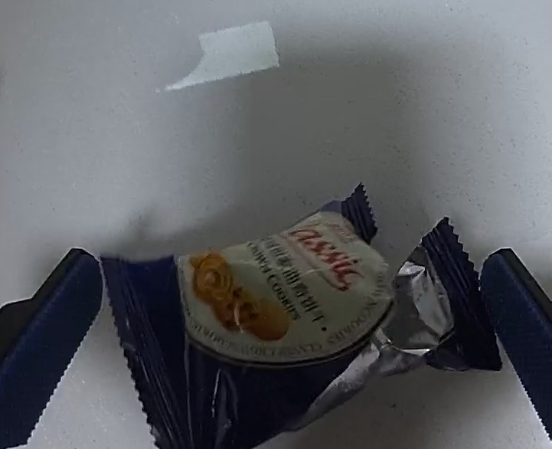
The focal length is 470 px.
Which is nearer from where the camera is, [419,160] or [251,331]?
[251,331]

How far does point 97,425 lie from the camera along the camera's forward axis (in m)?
0.138

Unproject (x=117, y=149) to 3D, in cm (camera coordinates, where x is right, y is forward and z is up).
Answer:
(-5.8, 16.5, 2.6)

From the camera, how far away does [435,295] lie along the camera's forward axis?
0.387ft

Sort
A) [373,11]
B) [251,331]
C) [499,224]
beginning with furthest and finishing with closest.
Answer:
[373,11] > [499,224] > [251,331]

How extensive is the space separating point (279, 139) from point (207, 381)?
0.090 m

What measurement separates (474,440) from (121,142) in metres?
0.156

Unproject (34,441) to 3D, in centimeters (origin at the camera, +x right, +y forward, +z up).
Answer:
(-8.2, 13.7, -8.0)

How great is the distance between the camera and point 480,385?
128 mm

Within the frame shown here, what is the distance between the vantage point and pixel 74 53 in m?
0.181

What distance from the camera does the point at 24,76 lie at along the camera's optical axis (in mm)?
181

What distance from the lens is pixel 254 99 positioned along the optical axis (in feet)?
0.539

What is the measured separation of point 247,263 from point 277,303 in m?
0.012

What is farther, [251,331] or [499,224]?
[499,224]

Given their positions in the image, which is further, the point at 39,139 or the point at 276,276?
the point at 39,139

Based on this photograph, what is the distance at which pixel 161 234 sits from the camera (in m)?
0.154

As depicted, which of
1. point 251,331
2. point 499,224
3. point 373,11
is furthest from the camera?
point 373,11

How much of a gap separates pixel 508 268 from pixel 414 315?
26mm

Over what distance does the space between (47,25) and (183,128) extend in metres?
0.096

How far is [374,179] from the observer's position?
0.151 meters

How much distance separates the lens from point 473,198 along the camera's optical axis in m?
0.145

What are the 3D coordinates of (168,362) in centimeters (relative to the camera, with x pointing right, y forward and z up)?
(-2.3, 10.0, -3.1)
